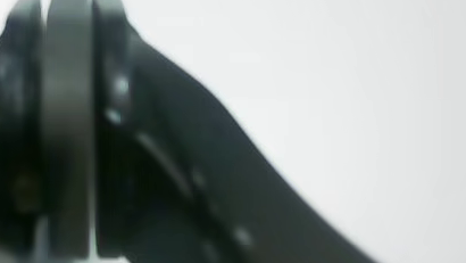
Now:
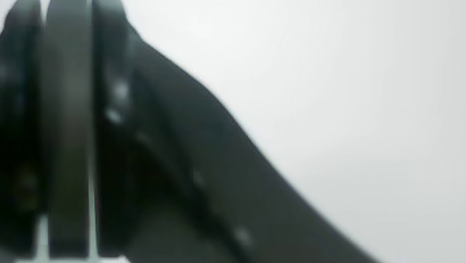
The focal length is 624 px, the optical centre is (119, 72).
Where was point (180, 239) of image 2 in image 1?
on the gripper
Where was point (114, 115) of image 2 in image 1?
on the gripper
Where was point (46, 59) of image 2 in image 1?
on the gripper
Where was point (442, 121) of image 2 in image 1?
out of view
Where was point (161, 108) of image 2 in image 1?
on the gripper
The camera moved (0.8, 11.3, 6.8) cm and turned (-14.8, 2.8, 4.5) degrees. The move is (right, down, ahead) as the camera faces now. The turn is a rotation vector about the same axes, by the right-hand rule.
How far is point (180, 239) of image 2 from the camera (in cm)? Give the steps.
In image 1: it moves with the camera, so can't triangulate
Depth ~ 7.8 cm
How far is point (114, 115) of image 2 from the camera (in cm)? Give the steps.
In image 1: it moves with the camera, so can't triangulate
Depth ~ 9.1 cm
